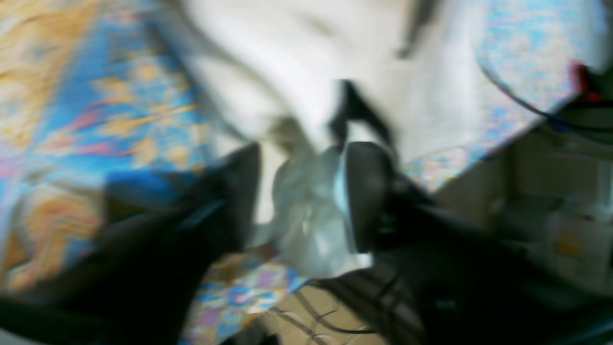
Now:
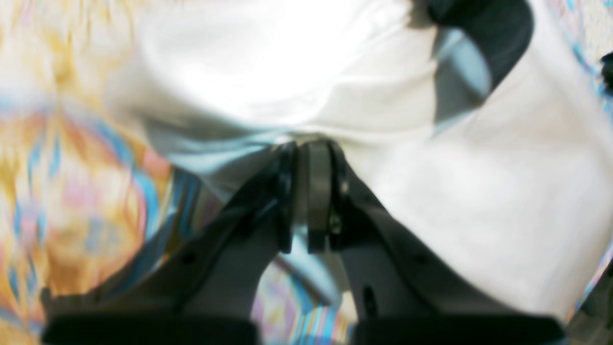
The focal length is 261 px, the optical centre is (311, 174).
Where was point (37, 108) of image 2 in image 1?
out of view
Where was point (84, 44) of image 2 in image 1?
out of view
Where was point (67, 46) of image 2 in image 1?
out of view
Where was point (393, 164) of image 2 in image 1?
out of view
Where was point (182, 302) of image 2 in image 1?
on the gripper
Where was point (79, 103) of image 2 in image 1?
out of view
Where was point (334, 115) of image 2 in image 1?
out of view
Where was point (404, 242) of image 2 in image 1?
on the gripper
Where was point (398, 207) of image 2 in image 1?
out of view
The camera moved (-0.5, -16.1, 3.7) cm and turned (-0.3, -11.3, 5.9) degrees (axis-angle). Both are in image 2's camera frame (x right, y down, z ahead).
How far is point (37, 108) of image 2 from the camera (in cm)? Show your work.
Same point in image 1: out of view, so can't triangulate
Estimated depth ≈ 9.5 cm
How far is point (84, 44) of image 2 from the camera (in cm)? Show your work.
Same point in image 1: out of view, so can't triangulate
Estimated depth ≈ 9.8 cm
